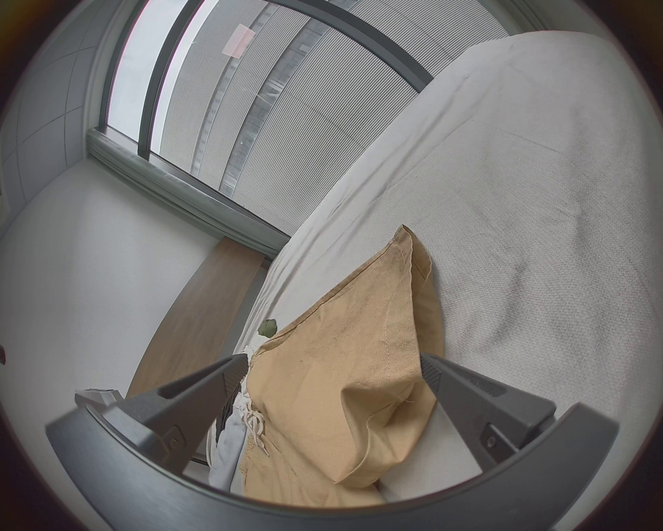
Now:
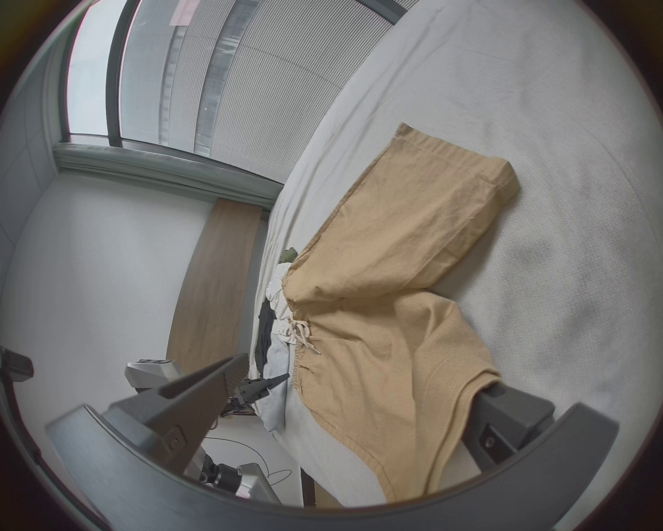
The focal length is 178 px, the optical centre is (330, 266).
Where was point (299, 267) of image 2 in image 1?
[270, 349]
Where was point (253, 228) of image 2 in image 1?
[251, 275]
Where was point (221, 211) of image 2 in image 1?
[223, 250]
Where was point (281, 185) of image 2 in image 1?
[287, 238]
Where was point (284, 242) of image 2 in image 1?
[269, 308]
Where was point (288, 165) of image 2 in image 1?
[300, 218]
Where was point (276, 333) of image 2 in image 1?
[237, 406]
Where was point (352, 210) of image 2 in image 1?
[328, 319]
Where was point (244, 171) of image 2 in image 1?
[254, 217]
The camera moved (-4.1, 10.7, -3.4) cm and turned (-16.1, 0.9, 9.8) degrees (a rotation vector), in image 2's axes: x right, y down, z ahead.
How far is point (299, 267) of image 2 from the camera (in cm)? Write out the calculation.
Same point in image 1: (270, 349)
Lens distortion: too large to triangulate
Depth ≈ 48.4 cm
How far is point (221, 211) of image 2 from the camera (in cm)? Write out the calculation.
Same point in image 1: (223, 250)
Lens distortion: too large to triangulate
Depth ≈ 123.7 cm
